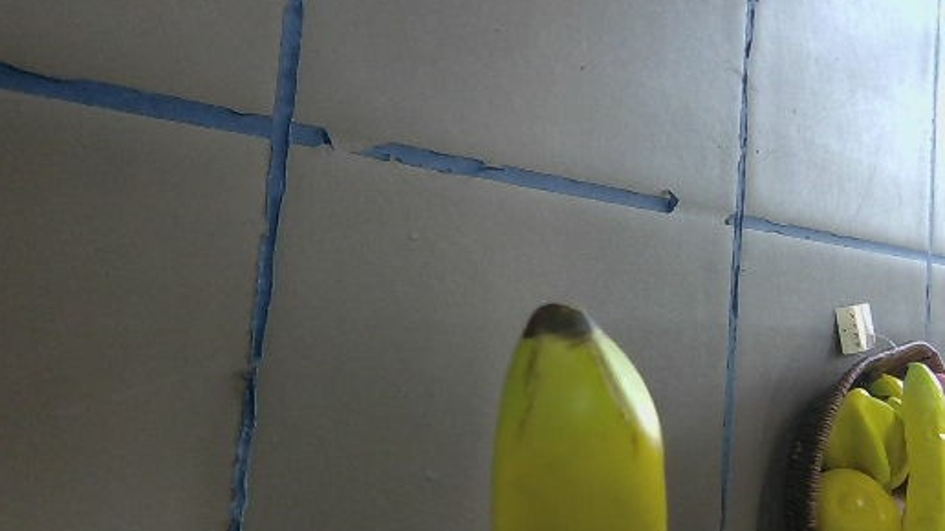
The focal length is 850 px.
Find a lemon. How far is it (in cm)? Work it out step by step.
Pixel: (859, 520)
Opposite edges: (817, 520), (900, 520)
Size in the image = 900 − 817 = 83 px
Physical size ≈ 6.2 cm
Distance = focal length × physical size ÷ size in the image = 850 × 6.2 ÷ 83 = 63.5 cm
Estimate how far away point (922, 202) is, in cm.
91.9
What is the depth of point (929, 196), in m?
0.93
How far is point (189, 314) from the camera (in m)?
0.35
